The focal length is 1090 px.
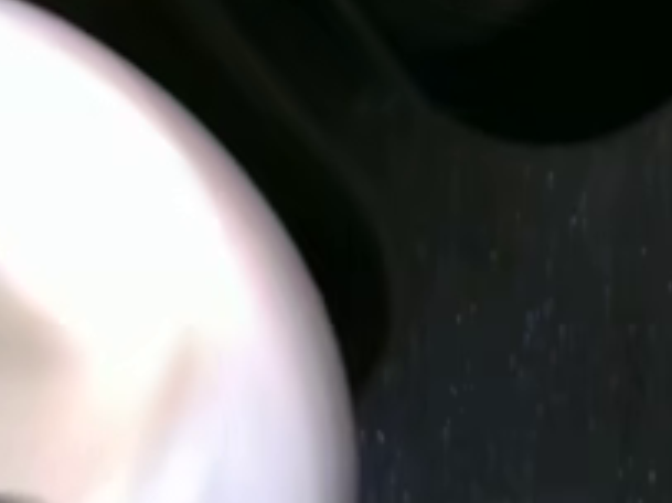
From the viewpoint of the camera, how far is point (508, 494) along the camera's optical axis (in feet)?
0.561

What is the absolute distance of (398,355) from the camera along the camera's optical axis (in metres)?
0.162

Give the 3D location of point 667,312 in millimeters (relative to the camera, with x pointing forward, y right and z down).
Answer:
(167, 48, 9)

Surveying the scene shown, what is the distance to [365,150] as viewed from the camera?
155 millimetres

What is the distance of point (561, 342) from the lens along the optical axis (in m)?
0.165

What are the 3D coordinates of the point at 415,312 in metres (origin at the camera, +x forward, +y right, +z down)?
(0.161, 0.011, 0.009)

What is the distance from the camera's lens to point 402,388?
16.4 cm

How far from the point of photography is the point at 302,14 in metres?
0.149

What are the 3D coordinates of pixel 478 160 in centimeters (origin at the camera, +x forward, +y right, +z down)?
(15.8, 2.0, -1.3)

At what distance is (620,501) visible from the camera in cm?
17.4

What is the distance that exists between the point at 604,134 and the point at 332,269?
4.4 centimetres

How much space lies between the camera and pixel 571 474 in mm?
171

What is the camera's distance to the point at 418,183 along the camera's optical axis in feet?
0.515
